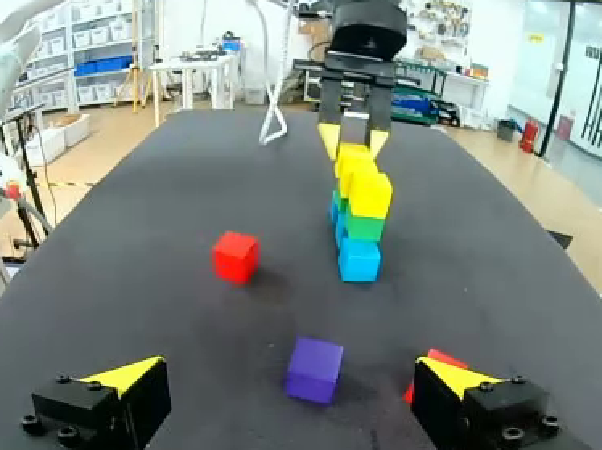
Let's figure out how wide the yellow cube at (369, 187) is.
approximately 35 millimetres
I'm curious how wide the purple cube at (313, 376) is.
approximately 28 millimetres
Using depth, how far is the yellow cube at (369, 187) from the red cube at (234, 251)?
approximately 124 millimetres
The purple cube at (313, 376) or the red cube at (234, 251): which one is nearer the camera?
the purple cube
